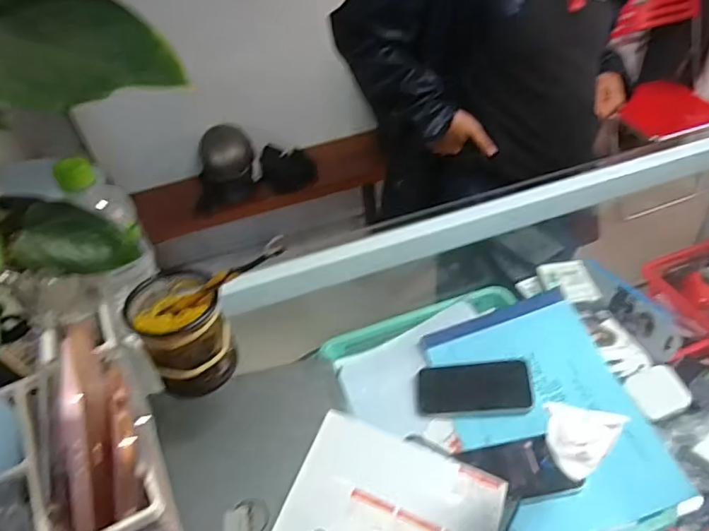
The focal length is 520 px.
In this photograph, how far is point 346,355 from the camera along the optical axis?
29.27 inches

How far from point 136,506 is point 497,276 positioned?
0.63 metres

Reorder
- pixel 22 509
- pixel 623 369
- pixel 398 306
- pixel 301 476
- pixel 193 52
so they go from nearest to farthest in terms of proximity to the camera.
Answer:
1. pixel 22 509
2. pixel 301 476
3. pixel 623 369
4. pixel 398 306
5. pixel 193 52

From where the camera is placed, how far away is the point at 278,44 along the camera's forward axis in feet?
7.25

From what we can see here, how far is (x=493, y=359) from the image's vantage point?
70.3cm

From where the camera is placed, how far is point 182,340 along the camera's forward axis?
47.2cm

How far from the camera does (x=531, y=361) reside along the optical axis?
680 mm

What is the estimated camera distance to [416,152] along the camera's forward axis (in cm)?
108.5

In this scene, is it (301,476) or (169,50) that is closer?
(169,50)

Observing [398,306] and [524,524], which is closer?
[524,524]

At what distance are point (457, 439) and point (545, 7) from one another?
67.9 cm

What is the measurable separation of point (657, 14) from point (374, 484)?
209.9 centimetres

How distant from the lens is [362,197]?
2207 millimetres

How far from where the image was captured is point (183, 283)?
54.4cm

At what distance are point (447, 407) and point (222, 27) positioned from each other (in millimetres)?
1934

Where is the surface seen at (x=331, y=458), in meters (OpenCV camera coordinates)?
(-0.025, 0.214, 0.576)

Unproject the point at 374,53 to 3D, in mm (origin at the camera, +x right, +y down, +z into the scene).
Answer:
(35, -376, 919)

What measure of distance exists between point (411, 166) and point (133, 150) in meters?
1.38

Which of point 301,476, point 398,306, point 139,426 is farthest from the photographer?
point 398,306

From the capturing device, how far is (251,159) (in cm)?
188.9

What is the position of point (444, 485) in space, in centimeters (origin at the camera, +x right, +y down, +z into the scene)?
(10.1, 24.5, 57.8)

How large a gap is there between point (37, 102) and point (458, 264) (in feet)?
2.09

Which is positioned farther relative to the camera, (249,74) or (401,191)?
(249,74)
